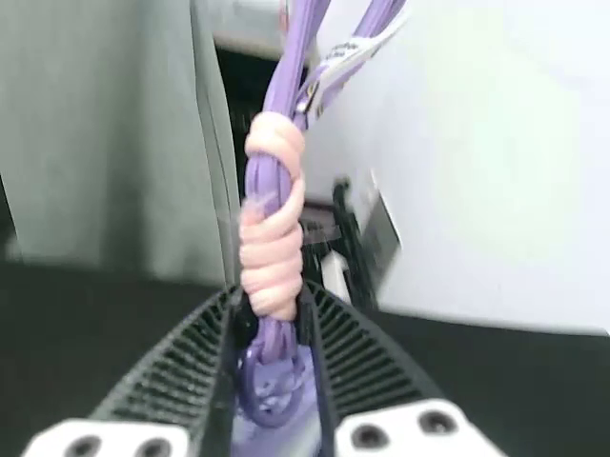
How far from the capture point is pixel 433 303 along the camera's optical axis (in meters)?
0.89

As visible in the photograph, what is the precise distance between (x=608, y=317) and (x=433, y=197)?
0.41m

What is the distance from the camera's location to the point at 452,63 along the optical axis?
81.9 cm

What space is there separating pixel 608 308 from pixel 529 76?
1.127 feet

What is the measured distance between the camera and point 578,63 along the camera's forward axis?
22.40 inches

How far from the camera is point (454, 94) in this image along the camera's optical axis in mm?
812

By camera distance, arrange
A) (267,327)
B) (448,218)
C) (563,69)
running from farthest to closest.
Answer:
1. (448,218)
2. (563,69)
3. (267,327)

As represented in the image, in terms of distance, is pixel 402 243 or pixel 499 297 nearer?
pixel 499 297

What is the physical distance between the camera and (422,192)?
3.026 feet

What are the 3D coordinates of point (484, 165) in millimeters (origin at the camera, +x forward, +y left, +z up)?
(734, -313, 97)

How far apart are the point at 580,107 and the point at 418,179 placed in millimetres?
388

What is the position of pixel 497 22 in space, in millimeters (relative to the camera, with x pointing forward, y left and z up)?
(710, -323, 327)

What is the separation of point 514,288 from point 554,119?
0.837 feet

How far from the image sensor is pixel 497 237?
2.323ft

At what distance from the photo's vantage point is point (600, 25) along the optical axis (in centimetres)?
54.0

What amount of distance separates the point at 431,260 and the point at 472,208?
0.542 ft

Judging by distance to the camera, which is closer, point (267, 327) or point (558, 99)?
point (267, 327)

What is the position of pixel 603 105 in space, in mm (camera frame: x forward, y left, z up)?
(538, -379, 146)

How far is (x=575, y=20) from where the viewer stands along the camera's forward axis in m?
0.57

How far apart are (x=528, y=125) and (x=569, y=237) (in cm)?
17.7

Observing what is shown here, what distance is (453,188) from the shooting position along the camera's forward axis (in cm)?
82.2

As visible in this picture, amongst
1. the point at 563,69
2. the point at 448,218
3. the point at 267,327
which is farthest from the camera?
the point at 448,218

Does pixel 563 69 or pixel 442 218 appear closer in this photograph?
pixel 563 69
